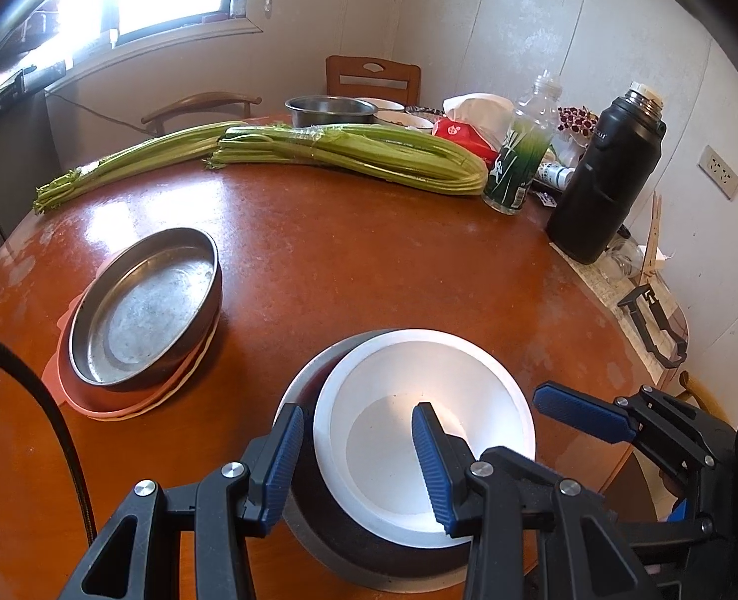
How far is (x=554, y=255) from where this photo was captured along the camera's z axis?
371 millimetres

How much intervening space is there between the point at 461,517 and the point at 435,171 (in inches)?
15.57

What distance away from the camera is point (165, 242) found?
208 millimetres

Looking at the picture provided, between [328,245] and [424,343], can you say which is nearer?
[424,343]

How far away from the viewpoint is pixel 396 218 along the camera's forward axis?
0.346m

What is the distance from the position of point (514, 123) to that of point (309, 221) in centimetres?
30.0

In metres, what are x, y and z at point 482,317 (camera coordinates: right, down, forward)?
(0.103, 0.015, 0.263)

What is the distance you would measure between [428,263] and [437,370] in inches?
6.62

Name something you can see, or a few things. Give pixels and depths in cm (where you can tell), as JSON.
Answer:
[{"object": "green-labelled bottle", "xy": [518, 152], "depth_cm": 34.4}, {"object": "round brown table", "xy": [364, 262], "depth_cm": 28.4}, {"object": "steel pot", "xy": [331, 110]}, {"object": "black thermos", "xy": [608, 177]}, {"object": "larger steel bowl", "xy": [309, 512], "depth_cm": 10.8}, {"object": "white bowl", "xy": [380, 449], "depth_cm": 13.1}]

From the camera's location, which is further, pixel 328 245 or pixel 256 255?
pixel 328 245

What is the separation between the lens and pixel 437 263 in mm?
302

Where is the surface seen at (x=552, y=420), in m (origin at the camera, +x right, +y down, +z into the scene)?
(0.152, 0.094, 0.205)

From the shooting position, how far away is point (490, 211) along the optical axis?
1.344 feet

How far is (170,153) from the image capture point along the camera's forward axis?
0.370 m

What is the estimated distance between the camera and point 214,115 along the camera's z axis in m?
0.974

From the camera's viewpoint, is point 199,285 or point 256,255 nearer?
point 199,285

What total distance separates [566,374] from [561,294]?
11.8 centimetres

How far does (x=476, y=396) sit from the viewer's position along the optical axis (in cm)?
14.1
